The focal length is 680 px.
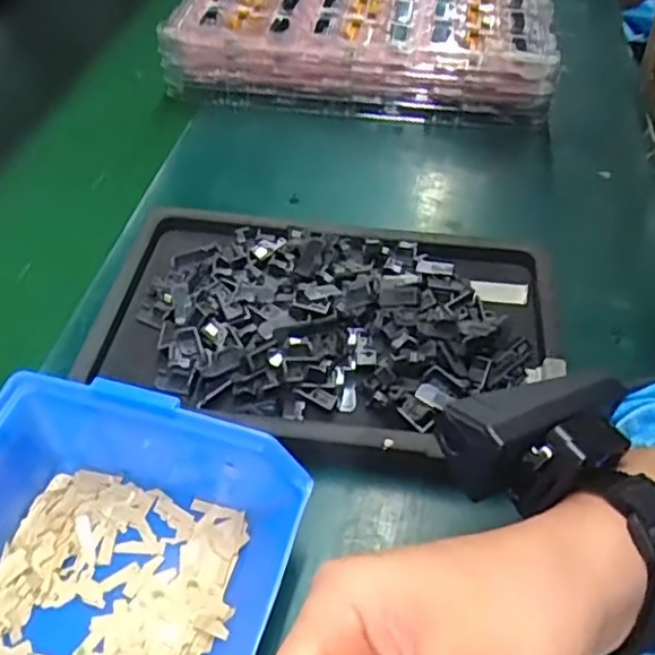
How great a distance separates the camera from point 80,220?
1.837 ft

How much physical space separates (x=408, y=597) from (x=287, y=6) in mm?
477

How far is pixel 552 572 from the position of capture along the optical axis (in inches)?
7.48

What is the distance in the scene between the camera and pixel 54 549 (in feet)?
0.961

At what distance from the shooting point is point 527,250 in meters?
0.416

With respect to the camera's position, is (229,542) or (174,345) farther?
(174,345)

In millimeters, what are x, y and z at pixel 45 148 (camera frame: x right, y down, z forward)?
(-243, -154, 589)

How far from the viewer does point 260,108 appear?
1.731 ft

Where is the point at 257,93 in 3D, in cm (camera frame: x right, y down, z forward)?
(-5.4, -17.9, 52.0)

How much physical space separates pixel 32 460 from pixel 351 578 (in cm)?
18.1

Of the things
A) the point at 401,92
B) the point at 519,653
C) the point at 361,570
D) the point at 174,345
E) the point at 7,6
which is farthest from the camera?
the point at 7,6

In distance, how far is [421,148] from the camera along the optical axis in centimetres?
56.0

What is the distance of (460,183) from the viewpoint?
0.503 m

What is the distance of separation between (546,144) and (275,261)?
0.268 meters

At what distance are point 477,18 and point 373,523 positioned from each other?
44.4cm

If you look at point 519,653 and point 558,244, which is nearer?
point 519,653

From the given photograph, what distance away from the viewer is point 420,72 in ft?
1.667

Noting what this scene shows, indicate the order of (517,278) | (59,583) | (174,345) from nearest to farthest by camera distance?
(59,583) < (174,345) < (517,278)

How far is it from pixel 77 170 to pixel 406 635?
0.490 m

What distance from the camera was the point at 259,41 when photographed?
50.0 cm

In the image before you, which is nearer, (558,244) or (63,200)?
(558,244)

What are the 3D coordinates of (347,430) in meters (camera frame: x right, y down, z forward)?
(0.010, 0.049, 0.322)

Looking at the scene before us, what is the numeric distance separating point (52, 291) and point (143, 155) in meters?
0.149
